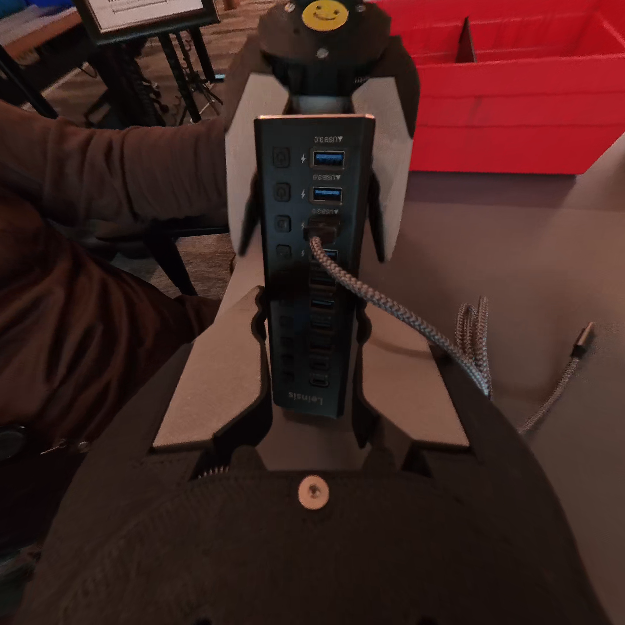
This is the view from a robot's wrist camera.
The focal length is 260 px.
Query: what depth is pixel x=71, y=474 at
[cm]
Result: 25.0 cm
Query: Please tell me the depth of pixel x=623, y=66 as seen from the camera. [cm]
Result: 20.3 cm
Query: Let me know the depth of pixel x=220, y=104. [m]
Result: 2.224 m
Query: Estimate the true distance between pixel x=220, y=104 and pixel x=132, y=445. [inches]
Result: 114.4 in
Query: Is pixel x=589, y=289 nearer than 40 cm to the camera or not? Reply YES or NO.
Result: YES
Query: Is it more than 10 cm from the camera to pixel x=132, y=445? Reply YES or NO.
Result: NO
